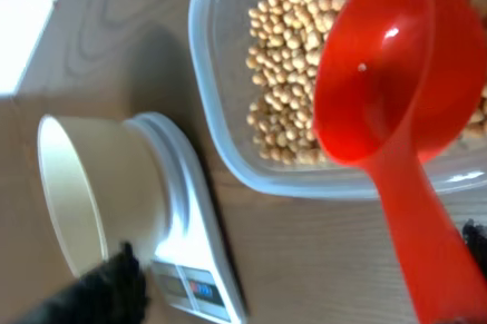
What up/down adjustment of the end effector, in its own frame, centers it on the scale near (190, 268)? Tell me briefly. Go 0.196 metres down.
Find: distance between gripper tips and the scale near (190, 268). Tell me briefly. Looks like 0.300 metres.
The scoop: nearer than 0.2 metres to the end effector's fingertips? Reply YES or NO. YES
